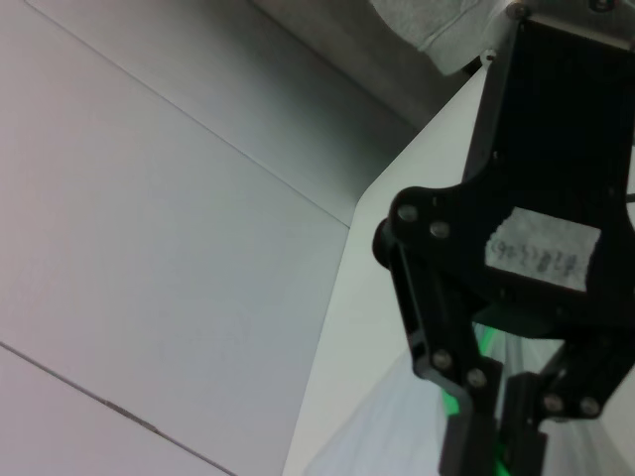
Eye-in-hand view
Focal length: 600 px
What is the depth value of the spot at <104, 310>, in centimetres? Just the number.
52.7

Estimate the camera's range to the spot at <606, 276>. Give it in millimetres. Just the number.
142

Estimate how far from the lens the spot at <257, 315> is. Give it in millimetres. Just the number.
618

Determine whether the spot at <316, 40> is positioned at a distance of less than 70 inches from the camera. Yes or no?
yes

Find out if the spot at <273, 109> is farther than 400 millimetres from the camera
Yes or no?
yes

